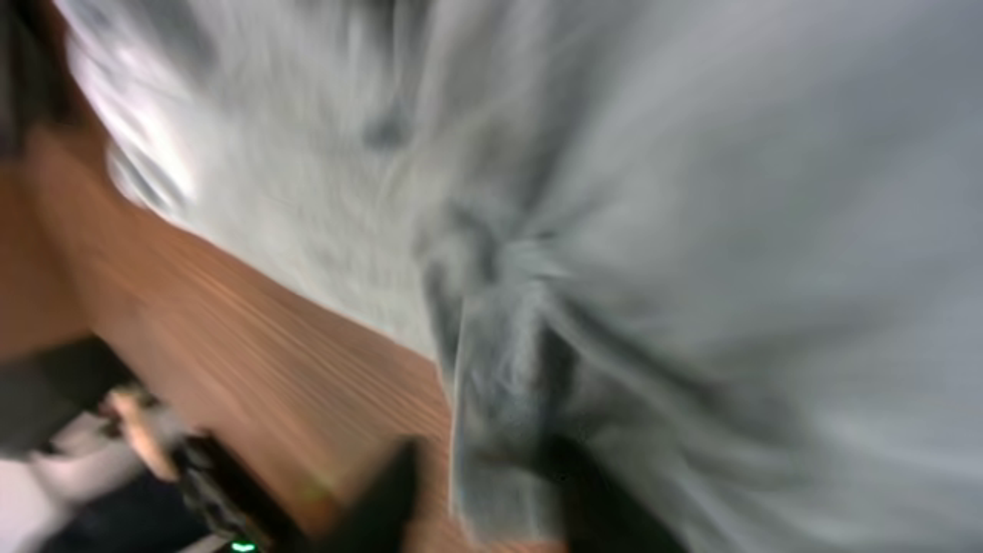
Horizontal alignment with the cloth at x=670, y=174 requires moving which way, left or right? right
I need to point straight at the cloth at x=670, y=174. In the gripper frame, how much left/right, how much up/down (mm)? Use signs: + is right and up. (32, 51)
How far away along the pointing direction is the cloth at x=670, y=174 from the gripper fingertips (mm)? 13
